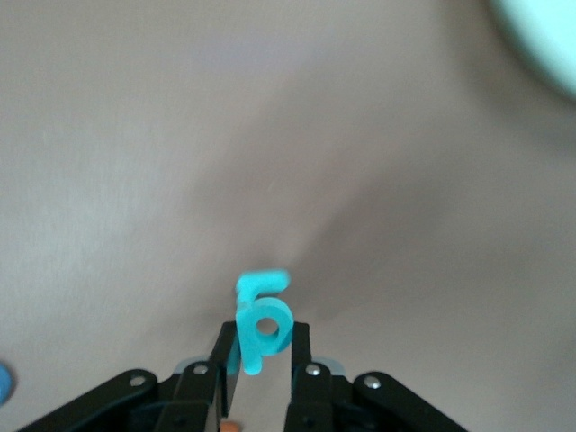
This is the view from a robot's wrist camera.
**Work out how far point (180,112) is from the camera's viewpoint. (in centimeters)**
Point (180,112) is at a depth of 17.0 cm.

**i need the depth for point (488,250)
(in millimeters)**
The distance between the lens and point (488,250) is 200 mm.

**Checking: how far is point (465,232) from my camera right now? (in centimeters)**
Point (465,232) appears at a camera distance of 19.7 cm.

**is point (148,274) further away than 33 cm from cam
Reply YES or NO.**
NO

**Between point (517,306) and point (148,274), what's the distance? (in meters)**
A string stretched from point (517,306) to point (148,274) would measure 0.212 m.

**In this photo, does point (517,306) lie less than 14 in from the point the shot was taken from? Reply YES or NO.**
YES

